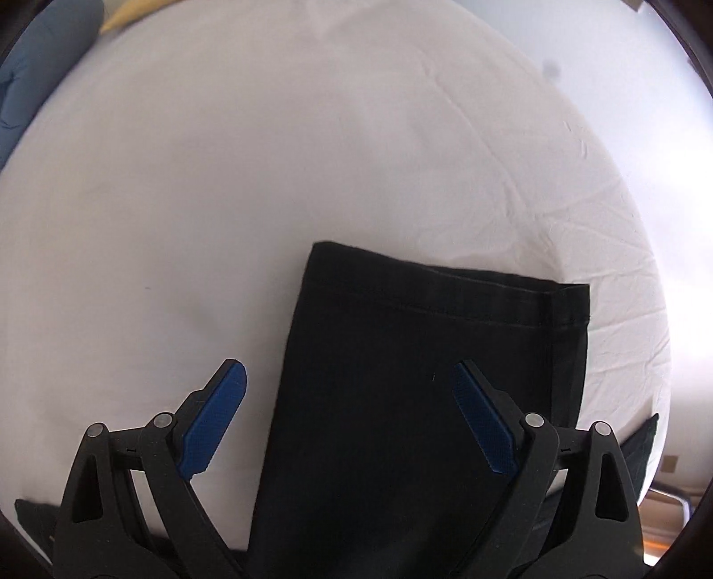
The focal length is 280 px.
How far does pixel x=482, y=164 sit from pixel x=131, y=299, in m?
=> 0.301m
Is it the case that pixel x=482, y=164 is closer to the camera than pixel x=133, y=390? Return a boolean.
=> false
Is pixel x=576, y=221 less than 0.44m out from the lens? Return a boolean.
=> true
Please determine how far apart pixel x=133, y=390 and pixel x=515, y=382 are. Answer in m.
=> 0.282m
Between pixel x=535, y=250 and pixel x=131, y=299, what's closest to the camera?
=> pixel x=131, y=299
